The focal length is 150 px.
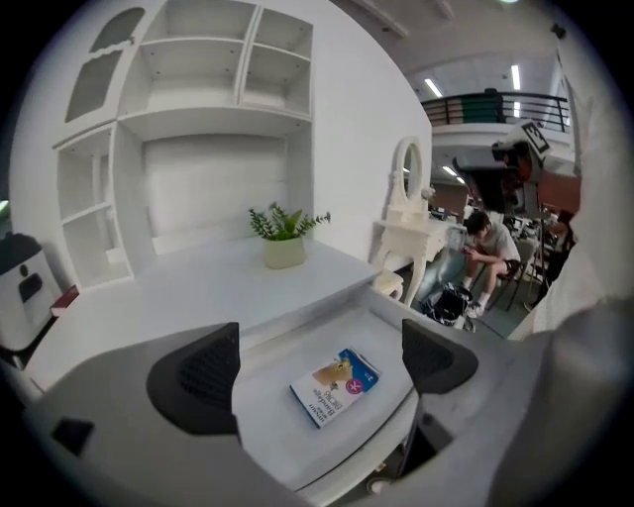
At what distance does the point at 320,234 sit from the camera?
3.168 ft

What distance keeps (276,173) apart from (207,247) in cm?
49.9

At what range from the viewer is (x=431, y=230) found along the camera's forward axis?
97.5 centimetres

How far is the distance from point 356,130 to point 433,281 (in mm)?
2019

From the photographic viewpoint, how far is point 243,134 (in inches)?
21.38

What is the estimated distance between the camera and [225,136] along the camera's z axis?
524mm

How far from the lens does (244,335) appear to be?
21.2 centimetres

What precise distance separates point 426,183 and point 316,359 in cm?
223.4

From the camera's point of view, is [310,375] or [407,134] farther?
[407,134]

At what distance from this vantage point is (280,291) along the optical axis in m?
0.311

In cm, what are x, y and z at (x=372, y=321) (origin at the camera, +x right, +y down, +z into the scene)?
(14.3, 18.9, 37.2)

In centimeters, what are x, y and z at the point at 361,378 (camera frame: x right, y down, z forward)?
(7.3, 22.6, 21.3)

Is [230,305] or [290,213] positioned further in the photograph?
[290,213]

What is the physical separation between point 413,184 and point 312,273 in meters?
1.719

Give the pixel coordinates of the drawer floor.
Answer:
(277, 430)

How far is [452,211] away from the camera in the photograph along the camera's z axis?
16.667 feet

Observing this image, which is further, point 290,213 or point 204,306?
point 290,213

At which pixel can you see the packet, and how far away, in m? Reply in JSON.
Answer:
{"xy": [335, 386], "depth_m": 0.201}

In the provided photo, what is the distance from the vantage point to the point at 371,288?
407 mm
